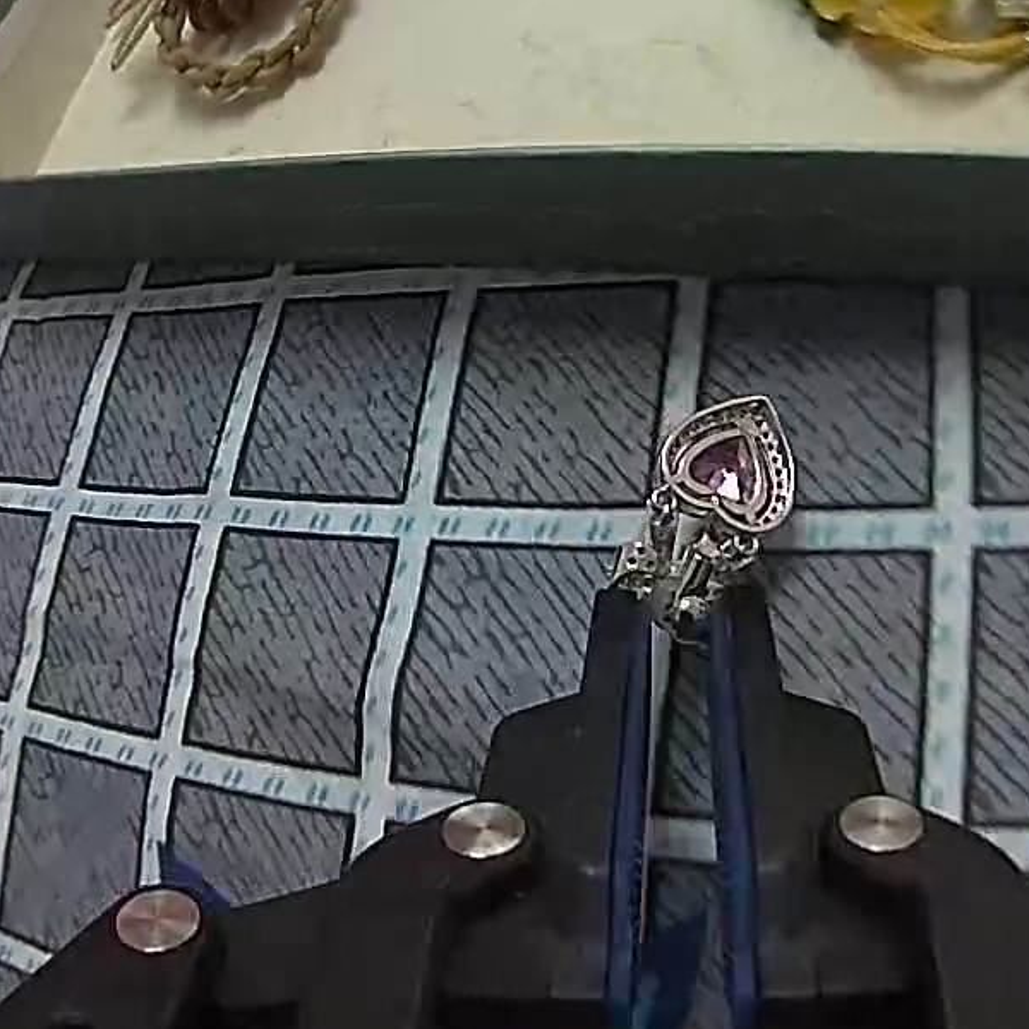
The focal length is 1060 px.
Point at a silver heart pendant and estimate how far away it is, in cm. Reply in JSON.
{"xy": [729, 460], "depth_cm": 14.3}
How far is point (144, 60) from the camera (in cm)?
22.9
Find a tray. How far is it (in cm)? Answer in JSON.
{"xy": [577, 66], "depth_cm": 18.8}
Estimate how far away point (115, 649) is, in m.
0.16
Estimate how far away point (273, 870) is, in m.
0.14
